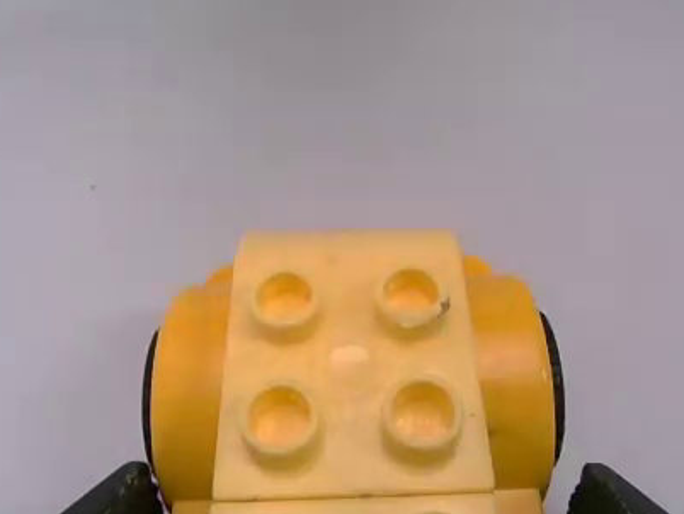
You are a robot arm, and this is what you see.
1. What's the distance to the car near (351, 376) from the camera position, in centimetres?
The camera sees the car near (351, 376) at a depth of 8.5 cm.
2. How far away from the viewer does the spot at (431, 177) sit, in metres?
Looking through the camera, the spot at (431, 177) is about 0.156 m away.
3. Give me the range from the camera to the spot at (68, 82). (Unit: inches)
The spot at (68, 82) has a depth from the camera of 7.3 in.
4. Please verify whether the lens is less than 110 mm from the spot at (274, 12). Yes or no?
No
